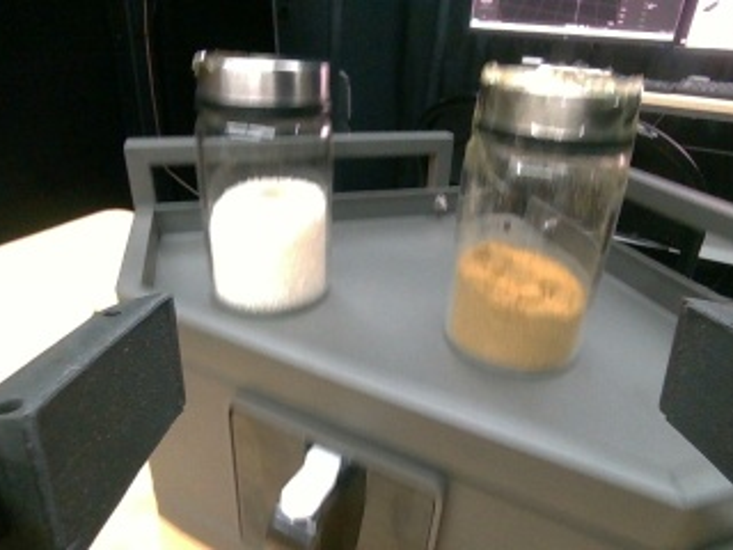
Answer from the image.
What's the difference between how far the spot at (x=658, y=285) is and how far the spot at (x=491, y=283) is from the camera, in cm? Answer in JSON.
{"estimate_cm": 6.4}
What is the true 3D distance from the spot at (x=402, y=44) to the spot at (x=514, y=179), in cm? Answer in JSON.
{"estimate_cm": 190.3}
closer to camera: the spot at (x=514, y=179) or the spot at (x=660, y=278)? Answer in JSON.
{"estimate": "spot at (x=514, y=179)"}
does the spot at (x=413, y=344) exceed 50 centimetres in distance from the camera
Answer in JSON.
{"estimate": false}
